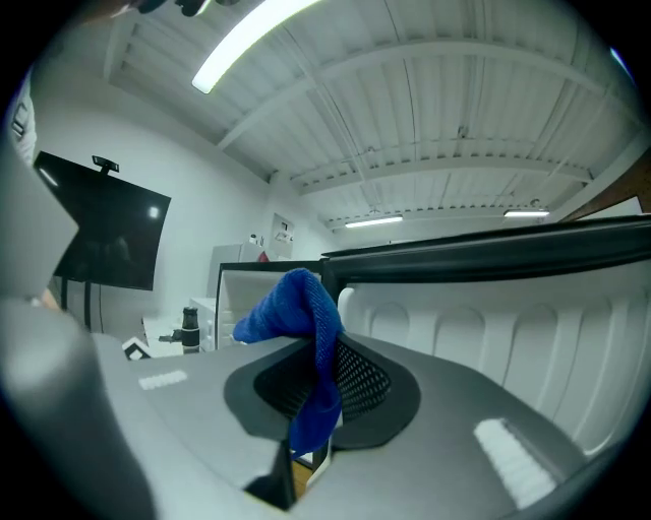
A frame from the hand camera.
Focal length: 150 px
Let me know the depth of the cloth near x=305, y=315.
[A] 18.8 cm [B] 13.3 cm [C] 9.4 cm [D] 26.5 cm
C
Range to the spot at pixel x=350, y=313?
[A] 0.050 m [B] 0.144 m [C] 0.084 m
B
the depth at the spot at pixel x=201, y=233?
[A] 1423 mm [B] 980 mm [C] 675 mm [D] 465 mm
A
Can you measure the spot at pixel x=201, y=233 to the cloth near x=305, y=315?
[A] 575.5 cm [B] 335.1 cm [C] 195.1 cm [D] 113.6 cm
C
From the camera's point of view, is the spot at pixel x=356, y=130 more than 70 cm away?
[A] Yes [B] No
A
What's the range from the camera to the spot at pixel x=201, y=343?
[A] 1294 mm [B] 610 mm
B
